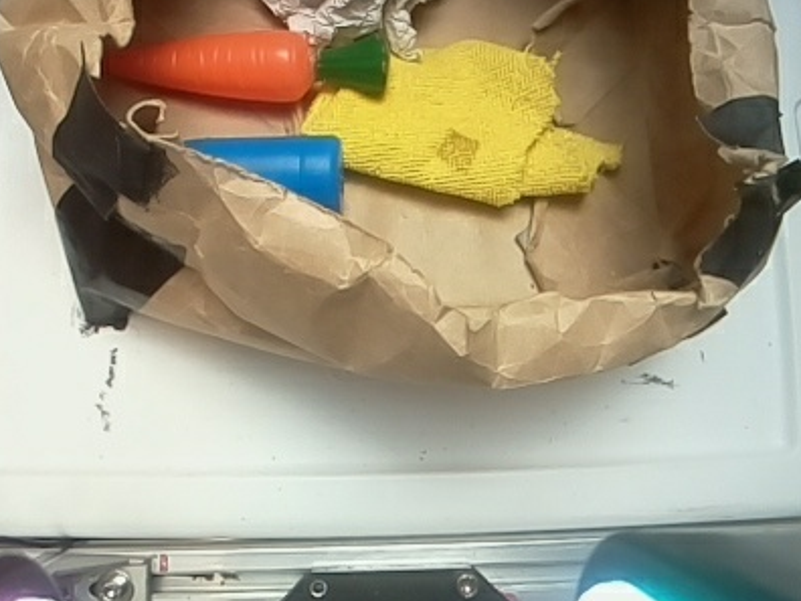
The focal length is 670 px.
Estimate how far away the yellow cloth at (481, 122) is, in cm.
29.2
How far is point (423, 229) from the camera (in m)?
0.296
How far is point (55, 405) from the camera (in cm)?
28.4
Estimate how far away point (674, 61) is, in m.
0.264
